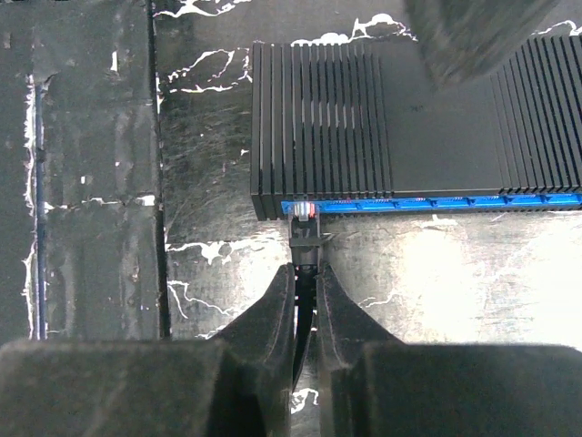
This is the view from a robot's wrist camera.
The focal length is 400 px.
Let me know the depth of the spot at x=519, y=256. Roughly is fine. The depth is 17 cm.
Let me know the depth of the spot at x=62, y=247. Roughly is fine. The depth is 21 cm.
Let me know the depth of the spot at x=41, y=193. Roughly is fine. The depth is 21 cm.
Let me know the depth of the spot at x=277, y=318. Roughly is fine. The depth is 9 cm.
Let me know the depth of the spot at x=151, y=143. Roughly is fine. The depth is 20 cm.
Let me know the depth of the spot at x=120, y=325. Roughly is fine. The depth is 20 cm.
